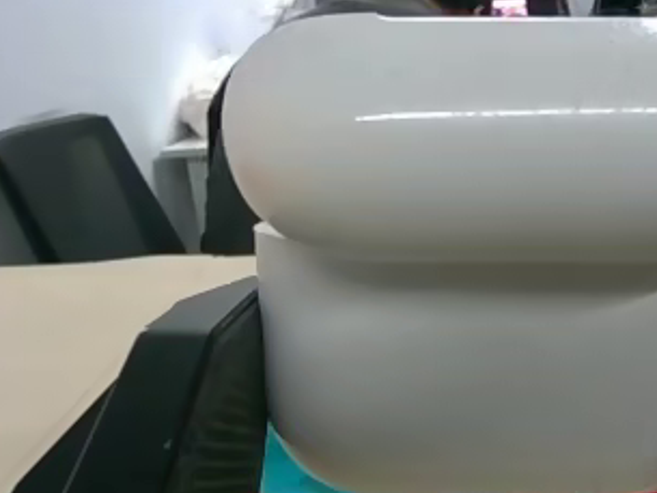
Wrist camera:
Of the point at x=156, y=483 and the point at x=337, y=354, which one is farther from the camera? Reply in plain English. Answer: Probably the point at x=337, y=354.
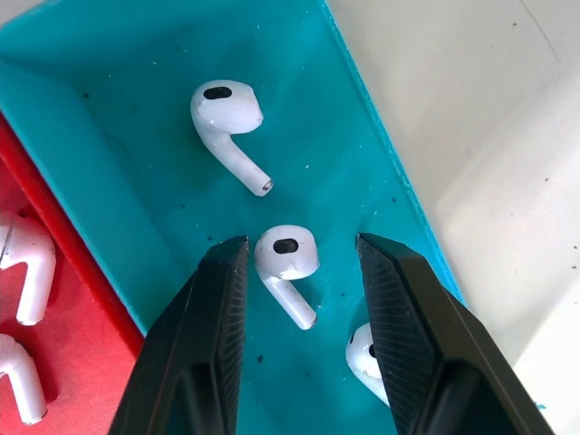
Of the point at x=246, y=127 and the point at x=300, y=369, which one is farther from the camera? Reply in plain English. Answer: Probably the point at x=300, y=369.
